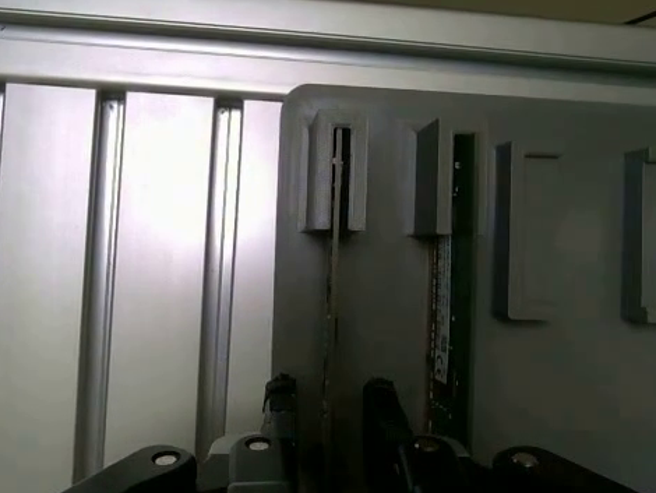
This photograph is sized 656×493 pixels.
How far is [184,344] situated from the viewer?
0.18m

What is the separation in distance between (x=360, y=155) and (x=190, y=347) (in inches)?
3.34

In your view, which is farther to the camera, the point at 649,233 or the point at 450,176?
the point at 649,233

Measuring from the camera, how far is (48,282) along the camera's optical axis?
0.18m

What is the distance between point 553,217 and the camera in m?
0.19

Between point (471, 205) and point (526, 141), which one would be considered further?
point (526, 141)

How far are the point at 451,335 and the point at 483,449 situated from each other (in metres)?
0.04

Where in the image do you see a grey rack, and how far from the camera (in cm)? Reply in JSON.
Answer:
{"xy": [563, 370], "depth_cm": 19.1}

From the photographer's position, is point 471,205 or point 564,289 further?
point 564,289

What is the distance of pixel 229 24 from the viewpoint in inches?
7.25

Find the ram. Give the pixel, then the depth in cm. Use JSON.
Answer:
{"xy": [334, 299], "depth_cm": 17.2}

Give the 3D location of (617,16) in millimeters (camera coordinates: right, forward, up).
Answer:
(582, 1138, 465)

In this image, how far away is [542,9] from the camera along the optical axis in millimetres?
1114

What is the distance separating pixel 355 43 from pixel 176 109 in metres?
0.07

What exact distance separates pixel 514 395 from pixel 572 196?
0.228 feet

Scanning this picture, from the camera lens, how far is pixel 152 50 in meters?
0.18

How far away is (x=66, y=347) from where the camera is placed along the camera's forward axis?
176mm

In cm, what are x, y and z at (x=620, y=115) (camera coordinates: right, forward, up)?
(10.0, 19.5, 4.5)

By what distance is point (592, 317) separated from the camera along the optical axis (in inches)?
7.57
